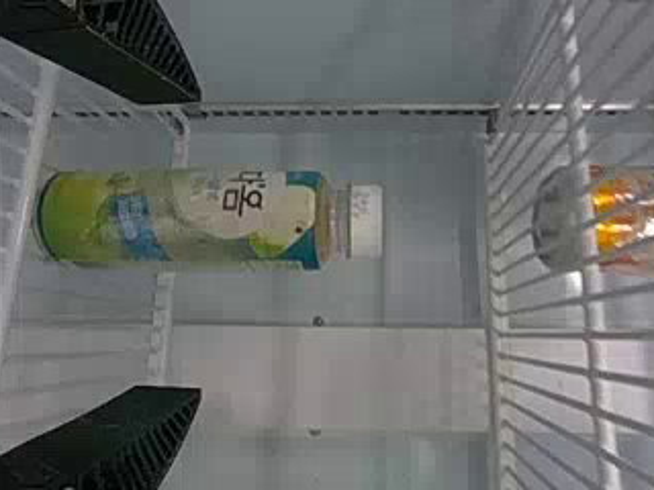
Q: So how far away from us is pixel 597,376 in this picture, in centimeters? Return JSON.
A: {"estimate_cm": 18.7}
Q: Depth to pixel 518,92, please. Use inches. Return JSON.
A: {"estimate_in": 12.5}
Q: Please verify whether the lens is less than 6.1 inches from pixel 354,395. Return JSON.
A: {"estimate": false}
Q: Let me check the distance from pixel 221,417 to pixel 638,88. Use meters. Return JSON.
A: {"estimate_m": 0.436}
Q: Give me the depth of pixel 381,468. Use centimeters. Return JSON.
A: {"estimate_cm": 36.9}
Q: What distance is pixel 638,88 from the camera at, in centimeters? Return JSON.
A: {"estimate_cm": 33.7}
